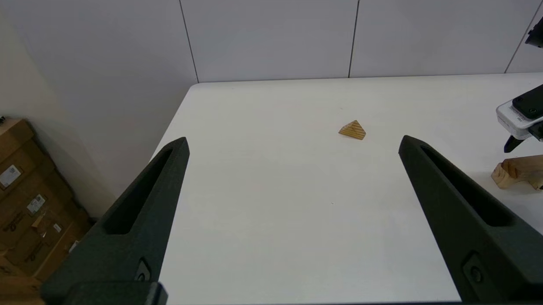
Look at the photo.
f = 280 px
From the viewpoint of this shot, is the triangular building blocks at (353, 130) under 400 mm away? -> no
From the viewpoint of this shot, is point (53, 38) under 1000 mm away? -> yes
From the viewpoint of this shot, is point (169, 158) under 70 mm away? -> no
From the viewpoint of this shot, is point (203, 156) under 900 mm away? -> yes
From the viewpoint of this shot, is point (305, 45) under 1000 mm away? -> yes
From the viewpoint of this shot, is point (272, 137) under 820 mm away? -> yes
